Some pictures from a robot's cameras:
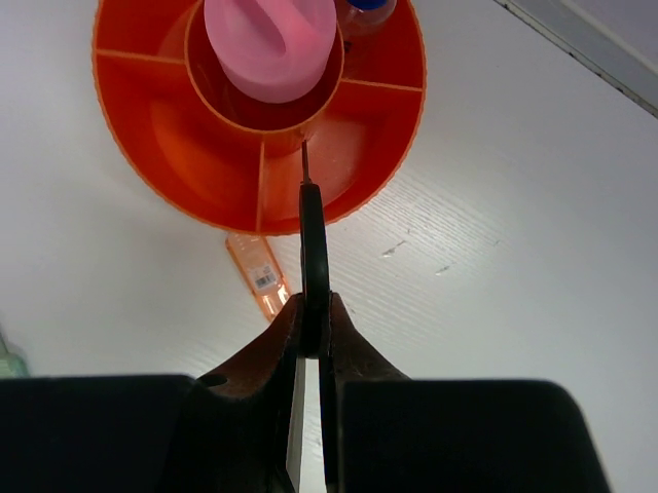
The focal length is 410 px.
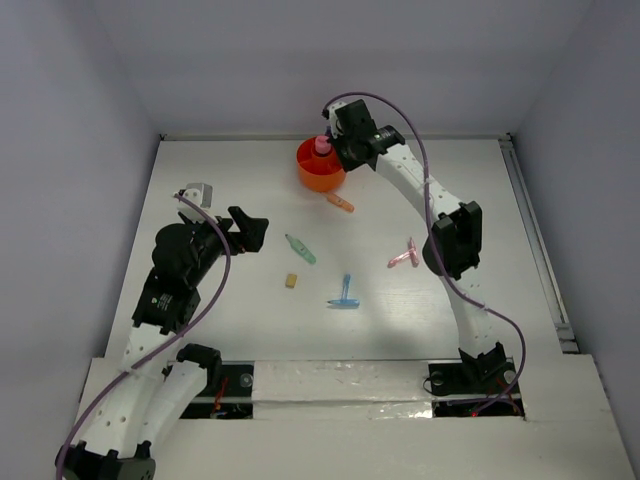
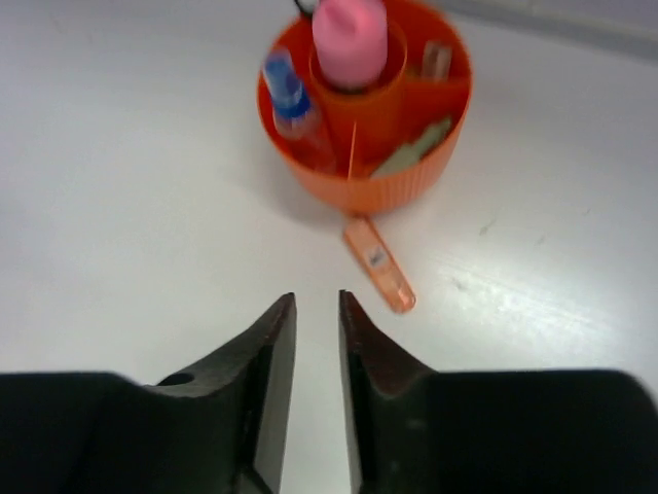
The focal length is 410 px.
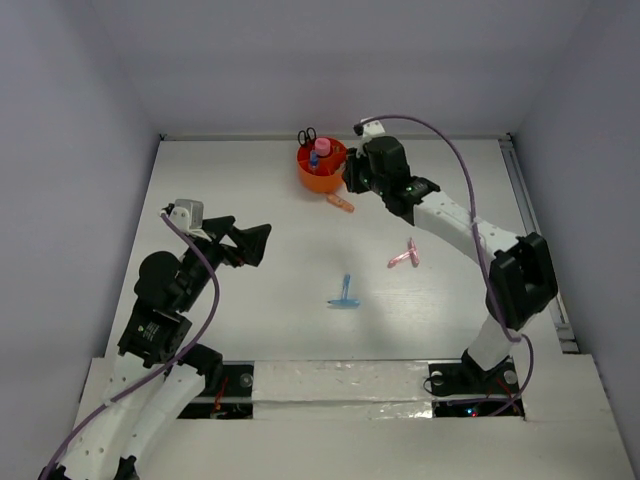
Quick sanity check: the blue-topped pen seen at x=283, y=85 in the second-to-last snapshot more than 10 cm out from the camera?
yes
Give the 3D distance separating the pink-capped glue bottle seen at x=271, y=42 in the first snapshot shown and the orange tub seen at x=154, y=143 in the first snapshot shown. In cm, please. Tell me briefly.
Just about 12.9 cm.
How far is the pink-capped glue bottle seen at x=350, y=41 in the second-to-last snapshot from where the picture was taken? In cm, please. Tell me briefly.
About 22.2 cm.
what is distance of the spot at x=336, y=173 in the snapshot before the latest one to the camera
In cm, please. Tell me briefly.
Around 31.2 cm.
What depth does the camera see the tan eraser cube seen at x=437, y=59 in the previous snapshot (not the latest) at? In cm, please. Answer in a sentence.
The depth is 28.3 cm.
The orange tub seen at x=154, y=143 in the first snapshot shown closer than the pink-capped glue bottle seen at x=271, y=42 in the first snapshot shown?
no
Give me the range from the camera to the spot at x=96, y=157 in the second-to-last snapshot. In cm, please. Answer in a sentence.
It's about 41.5 cm away.
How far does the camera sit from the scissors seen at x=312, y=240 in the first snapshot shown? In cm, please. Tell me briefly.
12.7 cm from the camera.
